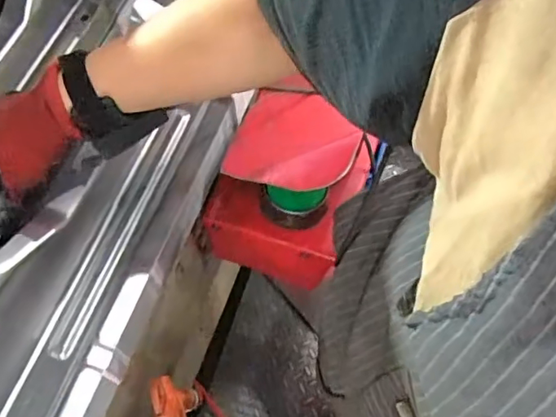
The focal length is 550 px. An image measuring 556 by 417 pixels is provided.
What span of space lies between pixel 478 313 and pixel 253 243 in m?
0.39

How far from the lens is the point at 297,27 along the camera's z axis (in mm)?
328

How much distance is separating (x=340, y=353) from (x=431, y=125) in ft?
0.88

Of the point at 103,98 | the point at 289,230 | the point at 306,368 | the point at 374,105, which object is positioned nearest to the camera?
the point at 374,105

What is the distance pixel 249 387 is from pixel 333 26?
1077mm

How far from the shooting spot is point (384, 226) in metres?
0.46

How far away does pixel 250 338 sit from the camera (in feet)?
4.24

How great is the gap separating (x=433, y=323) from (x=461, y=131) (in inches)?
3.64

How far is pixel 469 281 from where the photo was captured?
0.794 ft

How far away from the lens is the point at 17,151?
0.44 metres

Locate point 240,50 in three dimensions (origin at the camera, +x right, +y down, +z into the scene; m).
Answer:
(-0.026, -0.110, 0.381)

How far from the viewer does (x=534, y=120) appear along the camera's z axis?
19.0cm

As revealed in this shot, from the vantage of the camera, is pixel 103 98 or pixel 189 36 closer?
pixel 189 36

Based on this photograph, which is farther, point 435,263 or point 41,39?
point 41,39

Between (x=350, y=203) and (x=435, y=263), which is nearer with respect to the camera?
(x=435, y=263)

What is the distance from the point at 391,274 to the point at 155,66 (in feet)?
0.75

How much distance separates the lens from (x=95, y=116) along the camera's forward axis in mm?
434

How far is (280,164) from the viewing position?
0.54 metres

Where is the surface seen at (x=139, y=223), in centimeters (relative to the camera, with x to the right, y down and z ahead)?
(-13.0, 1.4, 51.5)

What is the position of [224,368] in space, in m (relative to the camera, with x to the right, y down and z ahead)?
(-0.122, 0.365, 1.252)

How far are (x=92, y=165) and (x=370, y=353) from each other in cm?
30.7

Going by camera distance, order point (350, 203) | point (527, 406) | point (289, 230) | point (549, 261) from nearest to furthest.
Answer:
point (549, 261) → point (527, 406) → point (350, 203) → point (289, 230)

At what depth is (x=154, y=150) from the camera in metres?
0.56
